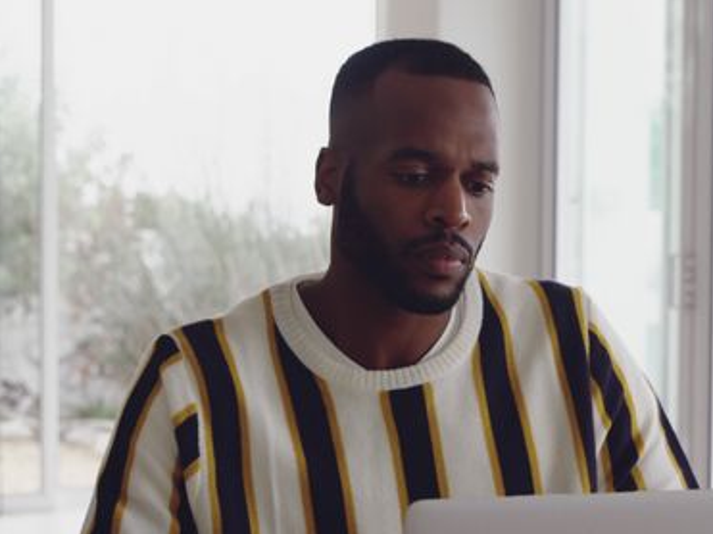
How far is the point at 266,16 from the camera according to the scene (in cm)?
484

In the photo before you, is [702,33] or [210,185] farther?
[210,185]

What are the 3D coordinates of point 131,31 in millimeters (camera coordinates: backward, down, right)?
(-4882, -795, -757)

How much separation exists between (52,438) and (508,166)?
2.00 m

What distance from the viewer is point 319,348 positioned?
1.23m

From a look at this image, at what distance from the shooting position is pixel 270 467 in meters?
1.18

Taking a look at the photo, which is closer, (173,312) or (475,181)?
(475,181)

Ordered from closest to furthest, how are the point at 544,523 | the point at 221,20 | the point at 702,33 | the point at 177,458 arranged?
the point at 544,523 → the point at 177,458 → the point at 702,33 → the point at 221,20

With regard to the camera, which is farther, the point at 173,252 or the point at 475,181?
the point at 173,252

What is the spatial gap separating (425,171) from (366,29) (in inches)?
140

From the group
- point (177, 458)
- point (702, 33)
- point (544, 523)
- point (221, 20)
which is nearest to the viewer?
point (544, 523)

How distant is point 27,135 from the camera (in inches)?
187

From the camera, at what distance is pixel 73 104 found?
486cm

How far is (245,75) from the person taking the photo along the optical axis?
488 cm

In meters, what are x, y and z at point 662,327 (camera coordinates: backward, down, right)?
(-3.25, 0.14, 0.71)

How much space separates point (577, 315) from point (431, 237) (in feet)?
0.65

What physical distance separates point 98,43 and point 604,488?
12.7 ft

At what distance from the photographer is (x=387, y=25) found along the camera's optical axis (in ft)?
12.7

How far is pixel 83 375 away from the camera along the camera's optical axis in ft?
16.2

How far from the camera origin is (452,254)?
118cm

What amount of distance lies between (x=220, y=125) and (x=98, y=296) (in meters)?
0.72

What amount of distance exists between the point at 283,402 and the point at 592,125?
8.58 ft

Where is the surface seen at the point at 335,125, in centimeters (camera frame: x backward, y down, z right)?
(-128, -13, -2)
